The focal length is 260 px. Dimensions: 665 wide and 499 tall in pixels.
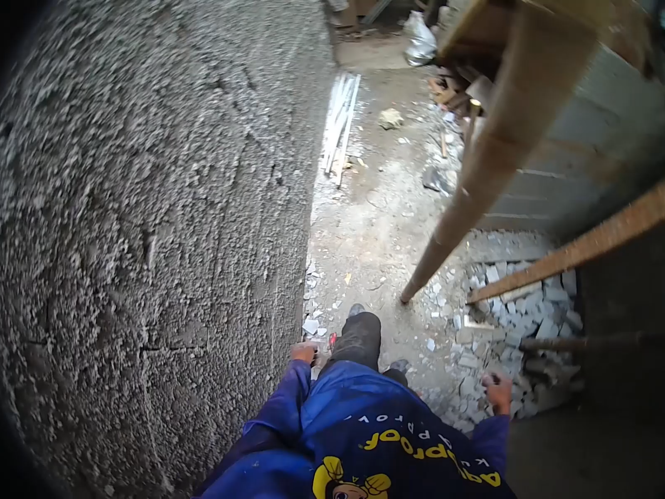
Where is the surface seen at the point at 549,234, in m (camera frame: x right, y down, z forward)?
(1.484, -0.106, 1.294)

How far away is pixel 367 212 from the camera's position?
156.1 centimetres

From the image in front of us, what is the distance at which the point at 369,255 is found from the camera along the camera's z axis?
1483 millimetres

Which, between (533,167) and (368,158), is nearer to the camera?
(533,167)

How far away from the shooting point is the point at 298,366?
561 millimetres

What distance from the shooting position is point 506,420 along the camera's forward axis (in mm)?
386

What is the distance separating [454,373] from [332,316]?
0.809 m

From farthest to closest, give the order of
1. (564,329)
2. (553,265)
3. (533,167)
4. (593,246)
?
(564,329) → (533,167) → (553,265) → (593,246)

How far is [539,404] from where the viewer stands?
42.26 inches

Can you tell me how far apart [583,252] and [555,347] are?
90.9 cm

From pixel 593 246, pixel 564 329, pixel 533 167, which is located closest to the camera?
pixel 593 246

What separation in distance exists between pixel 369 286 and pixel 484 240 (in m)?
0.760

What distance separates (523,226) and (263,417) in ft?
5.326

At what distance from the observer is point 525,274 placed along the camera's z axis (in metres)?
0.680

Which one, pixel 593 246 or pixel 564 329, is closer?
pixel 593 246

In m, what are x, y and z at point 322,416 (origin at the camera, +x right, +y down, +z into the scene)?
(-0.023, 0.268, 0.348)

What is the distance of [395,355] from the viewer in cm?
134.6

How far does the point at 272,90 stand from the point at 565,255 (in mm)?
1091

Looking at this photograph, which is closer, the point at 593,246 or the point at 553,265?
the point at 593,246

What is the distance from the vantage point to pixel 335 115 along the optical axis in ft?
5.889

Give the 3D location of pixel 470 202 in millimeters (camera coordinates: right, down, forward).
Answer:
(162, -55, 267)

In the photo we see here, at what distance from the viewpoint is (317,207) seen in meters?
1.573

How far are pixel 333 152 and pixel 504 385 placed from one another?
1621 millimetres
